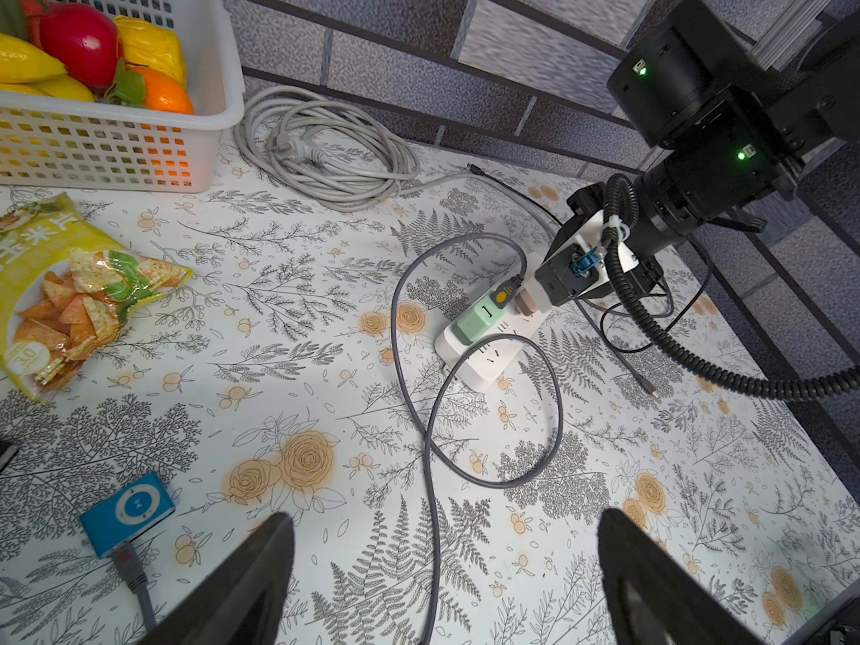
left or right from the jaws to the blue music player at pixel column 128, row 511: left
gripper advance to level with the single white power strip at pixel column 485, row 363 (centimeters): 25
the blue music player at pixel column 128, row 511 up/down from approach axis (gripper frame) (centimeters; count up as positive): -12
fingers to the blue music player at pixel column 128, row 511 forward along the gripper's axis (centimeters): 9
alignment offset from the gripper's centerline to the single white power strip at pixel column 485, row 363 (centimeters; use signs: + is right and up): [5, -12]
